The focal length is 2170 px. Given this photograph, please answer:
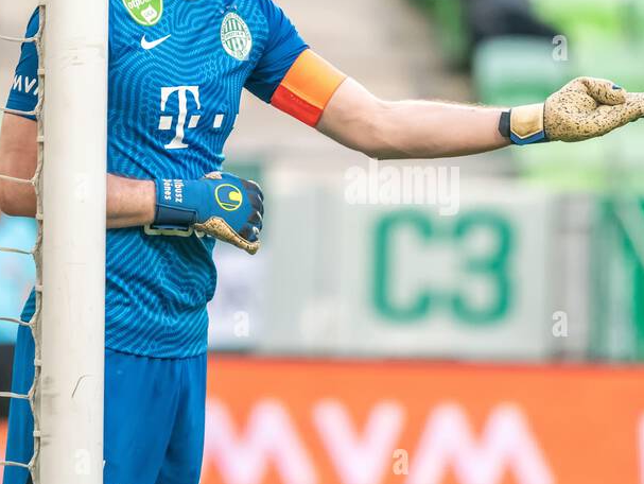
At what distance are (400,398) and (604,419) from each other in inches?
39.2

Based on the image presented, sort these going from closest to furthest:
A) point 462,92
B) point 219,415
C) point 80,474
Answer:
point 80,474 → point 219,415 → point 462,92

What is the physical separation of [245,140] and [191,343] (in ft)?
26.2

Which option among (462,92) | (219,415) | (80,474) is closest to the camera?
(80,474)

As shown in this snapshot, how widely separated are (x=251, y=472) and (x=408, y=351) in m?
1.00

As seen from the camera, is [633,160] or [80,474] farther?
[633,160]

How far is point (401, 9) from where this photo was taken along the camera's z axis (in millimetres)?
14377

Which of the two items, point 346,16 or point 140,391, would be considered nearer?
point 140,391

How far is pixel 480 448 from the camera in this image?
10419mm

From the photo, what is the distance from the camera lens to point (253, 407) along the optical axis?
10.3 meters

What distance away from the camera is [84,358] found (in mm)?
4443

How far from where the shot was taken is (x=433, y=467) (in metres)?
10.4

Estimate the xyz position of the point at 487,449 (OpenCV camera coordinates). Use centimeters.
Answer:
(79, 100, 1042)

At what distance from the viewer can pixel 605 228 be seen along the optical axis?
10744 millimetres

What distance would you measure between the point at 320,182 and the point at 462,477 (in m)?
1.58

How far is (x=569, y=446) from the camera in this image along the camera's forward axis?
1046 cm

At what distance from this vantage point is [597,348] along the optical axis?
1062cm

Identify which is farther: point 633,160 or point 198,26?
point 633,160

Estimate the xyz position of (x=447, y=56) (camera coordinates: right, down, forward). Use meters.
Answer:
(0.80, -1.19, 13.94)

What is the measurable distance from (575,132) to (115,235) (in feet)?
3.30

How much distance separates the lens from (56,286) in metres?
4.45

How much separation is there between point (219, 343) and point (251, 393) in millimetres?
302

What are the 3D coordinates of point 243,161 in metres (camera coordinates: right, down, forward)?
(-0.38, -0.39, 10.49)
